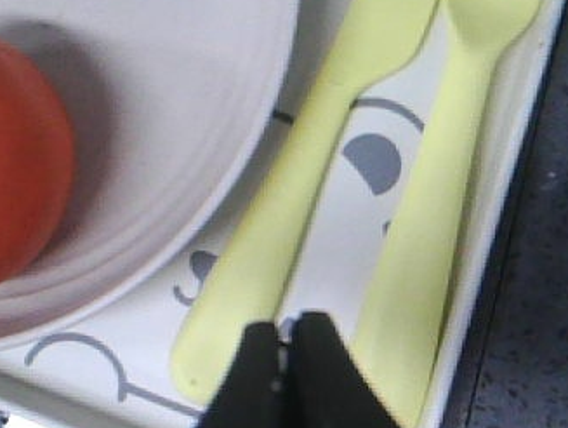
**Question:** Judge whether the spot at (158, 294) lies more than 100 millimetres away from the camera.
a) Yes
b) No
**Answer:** a)

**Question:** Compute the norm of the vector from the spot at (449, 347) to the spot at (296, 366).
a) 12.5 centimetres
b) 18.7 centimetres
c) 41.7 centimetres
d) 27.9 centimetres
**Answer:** a)

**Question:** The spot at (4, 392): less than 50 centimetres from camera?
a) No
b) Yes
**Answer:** b)

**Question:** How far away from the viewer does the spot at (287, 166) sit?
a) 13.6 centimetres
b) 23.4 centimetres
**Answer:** b)

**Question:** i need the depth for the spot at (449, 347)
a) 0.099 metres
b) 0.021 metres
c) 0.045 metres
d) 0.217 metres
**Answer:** d)

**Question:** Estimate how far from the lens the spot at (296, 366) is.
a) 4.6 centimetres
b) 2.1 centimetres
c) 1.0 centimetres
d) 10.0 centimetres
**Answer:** d)

